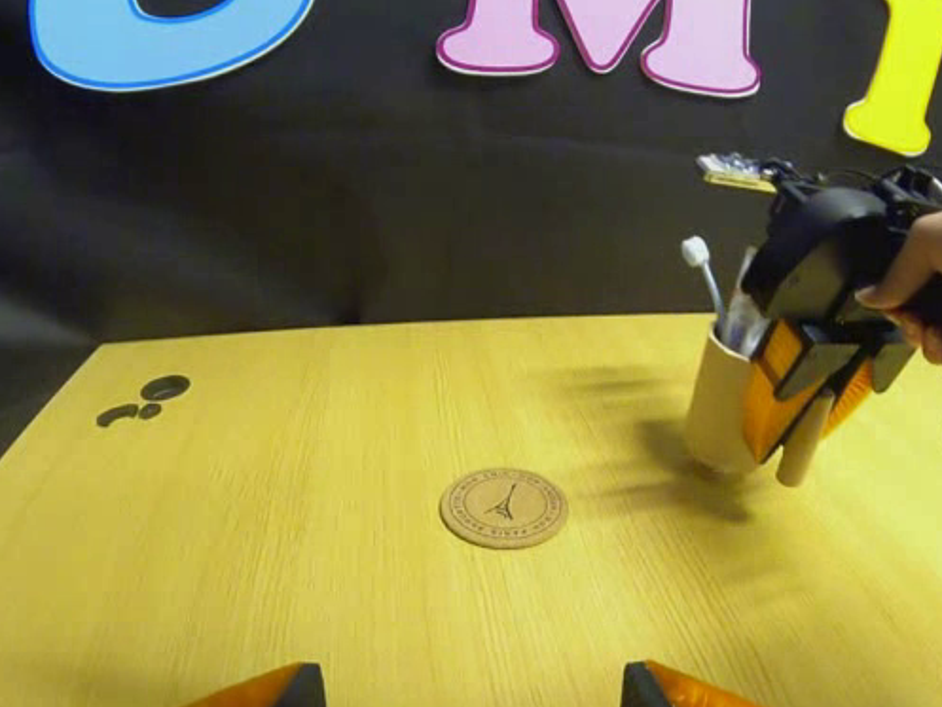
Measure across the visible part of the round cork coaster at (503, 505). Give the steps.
True size ≈ 8.9 cm
Edge pixels: (440, 508), (565, 508)
Size in the image = 565 - 440 = 125 px
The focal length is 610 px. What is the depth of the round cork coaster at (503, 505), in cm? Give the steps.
Depth = focal length * true size / size in the image = 610 * 8.9 / 125 = 43.4 cm
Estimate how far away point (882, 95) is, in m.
0.54
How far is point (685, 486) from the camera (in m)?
0.45
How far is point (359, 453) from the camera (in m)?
0.47
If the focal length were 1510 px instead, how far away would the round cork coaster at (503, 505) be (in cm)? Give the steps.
Depth = focal length * true size / size in the image = 1510 * 8.9 / 125 = 107.5 cm
